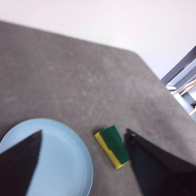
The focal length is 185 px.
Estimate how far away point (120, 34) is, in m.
0.96
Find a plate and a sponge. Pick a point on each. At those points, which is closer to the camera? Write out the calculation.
Plate: pixel (57, 159), depth ~ 40.2 cm
Sponge: pixel (113, 146), depth ~ 48.8 cm
Compare the depths: 40.2 < 48.8
Closer to the camera: plate
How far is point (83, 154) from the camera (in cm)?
43.8
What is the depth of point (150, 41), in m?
1.12
